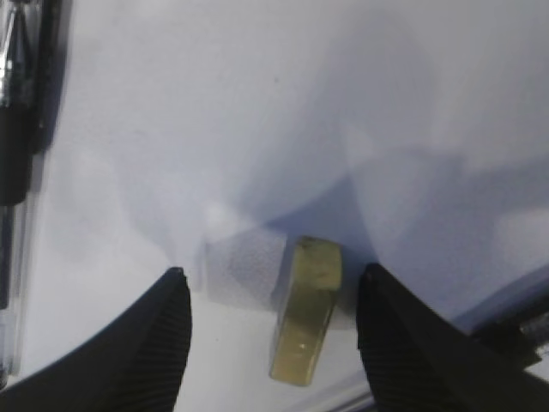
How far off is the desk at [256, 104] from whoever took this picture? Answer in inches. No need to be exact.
Around 4 in.
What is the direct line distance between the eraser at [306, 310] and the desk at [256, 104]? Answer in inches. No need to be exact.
Around 2 in.
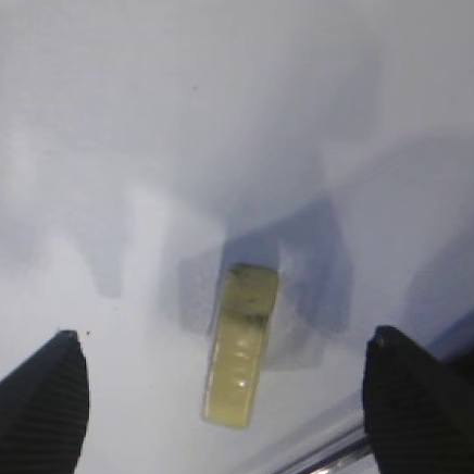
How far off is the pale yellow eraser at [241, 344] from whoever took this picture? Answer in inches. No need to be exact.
Around 5 in.
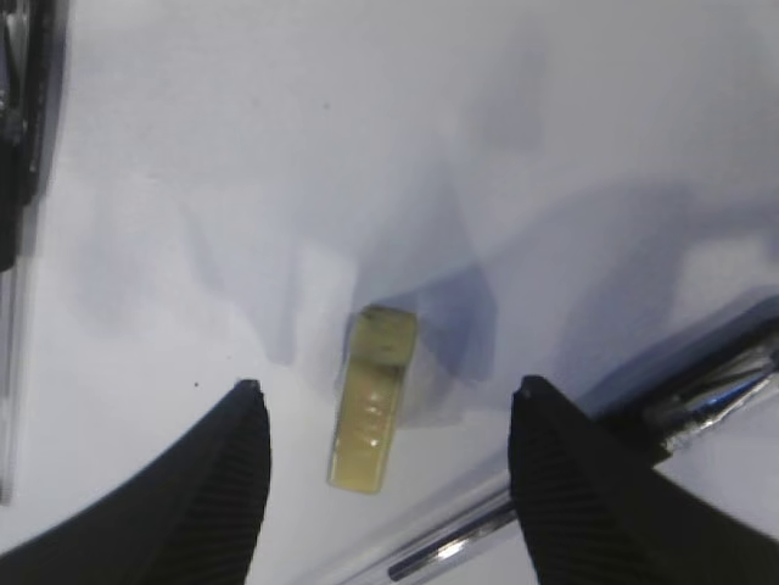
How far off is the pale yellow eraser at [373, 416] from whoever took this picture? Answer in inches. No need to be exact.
Around 5 in.
